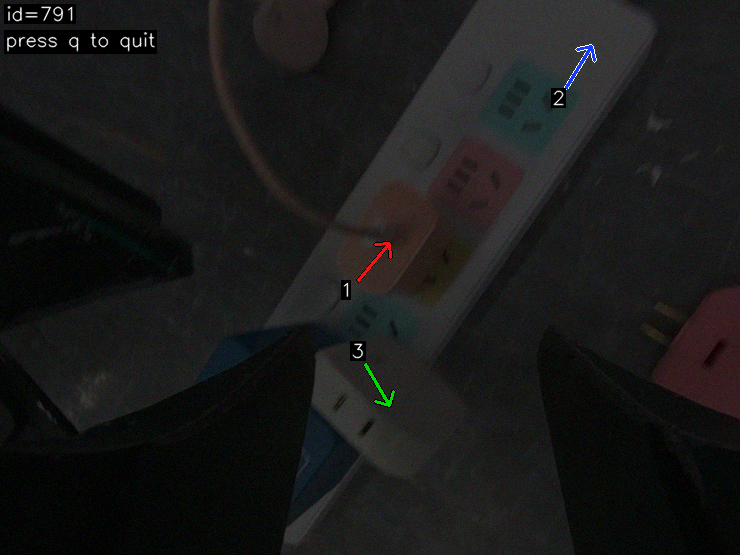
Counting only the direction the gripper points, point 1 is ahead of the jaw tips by 48 millimetres.
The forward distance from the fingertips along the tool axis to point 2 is 136 millimetres.
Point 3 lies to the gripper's left.
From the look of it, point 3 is 176 millimetres from the camera.
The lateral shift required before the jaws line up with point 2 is 72 millimetres to the right.
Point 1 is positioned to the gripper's left.
